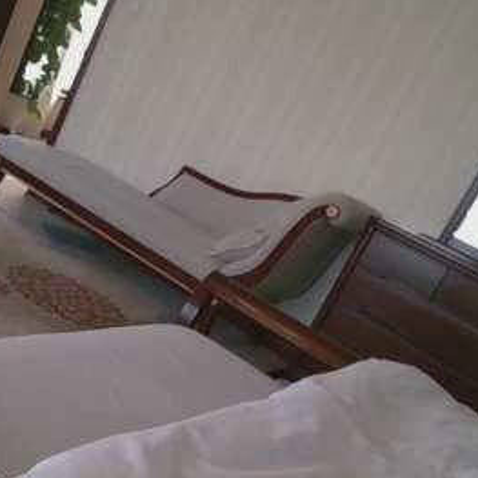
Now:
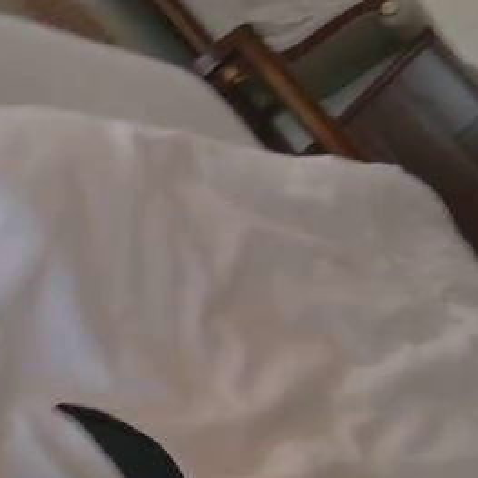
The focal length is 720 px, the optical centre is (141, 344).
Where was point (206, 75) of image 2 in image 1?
[192, 322]
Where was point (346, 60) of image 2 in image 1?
[311, 260]
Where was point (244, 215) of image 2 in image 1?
[242, 475]
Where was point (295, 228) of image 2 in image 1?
[288, 466]
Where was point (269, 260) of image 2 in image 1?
out of view
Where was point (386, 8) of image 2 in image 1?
[330, 212]
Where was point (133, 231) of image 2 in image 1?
out of view
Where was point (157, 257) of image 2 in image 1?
out of view
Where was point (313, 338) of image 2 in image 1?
out of view
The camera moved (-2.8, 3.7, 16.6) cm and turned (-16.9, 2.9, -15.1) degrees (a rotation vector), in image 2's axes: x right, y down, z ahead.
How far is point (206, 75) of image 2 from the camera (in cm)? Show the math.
Same point in image 1: (192, 322)
Lens distortion: small
With the camera's turn undone = (192, 322) rotated by (16.9, -2.9, 15.1) degrees = (190, 114)
Disparity in y = 114 - 75 = 39 px
Pixels from centre = 114 - 344 = -230 px
Depth = (focal length * move down - pixels from centre * move ahead) / disparity = (720 * 3.7 - (-230) * 16.6) / 39 = (2664 - (-3818)) / 39 = 6482 / 39 = 166.2 cm
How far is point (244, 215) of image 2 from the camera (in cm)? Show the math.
Same point in image 1: (242, 475)
Lens distortion: small
With the camera's turn undone = (242, 475) rotated by (16.9, -2.9, 15.1) degrees = (195, 280)
Disparity in y = 280 - 215 = 65 px
Pixels from centre = 280 - 344 = -64 px
Depth = (focal length * move down - pixels from centre * move ahead) / disparity = (720 * 3.7 - (-64) * 16.6) / 65 = (2664 - (-1062.4)) / 65 = 3726.4 / 65 = 57.3 cm
